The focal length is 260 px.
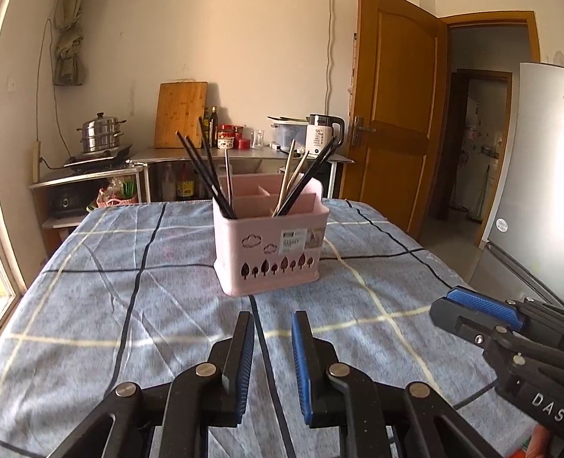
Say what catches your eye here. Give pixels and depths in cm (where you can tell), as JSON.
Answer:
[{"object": "kettle", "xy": [323, 133], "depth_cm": 134.3}, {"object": "wooden door", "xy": [396, 122], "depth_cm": 151.1}, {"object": "blue checked cloth", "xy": [107, 294], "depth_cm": 30.8}, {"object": "cutting board", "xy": [181, 114], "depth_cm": 146.5}, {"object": "fridge", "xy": [557, 174]}, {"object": "steamer pot", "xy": [100, 135], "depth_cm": 113.9}]

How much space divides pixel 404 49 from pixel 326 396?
1.915m

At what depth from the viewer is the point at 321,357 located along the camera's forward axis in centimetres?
8.7

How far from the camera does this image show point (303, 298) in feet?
1.152

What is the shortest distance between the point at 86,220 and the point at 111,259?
0.244 meters

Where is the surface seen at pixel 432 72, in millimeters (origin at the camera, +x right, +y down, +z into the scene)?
(1062, -1132, 1395)

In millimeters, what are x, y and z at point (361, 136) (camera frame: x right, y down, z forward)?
(486, -573, 1503)

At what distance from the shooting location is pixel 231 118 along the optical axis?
1.616 metres

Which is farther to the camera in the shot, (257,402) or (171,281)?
(171,281)

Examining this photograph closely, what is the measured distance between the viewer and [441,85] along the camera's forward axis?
144.5 centimetres

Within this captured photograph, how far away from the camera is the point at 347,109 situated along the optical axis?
1.775m

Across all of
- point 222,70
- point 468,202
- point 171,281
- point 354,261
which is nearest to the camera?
point 171,281

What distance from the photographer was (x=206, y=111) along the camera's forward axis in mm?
1528

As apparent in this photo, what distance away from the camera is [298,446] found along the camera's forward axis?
0.164m

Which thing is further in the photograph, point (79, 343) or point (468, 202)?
point (468, 202)

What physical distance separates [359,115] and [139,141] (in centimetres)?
140.6

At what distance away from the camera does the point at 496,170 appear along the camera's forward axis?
9.254 feet

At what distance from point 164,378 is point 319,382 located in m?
0.212
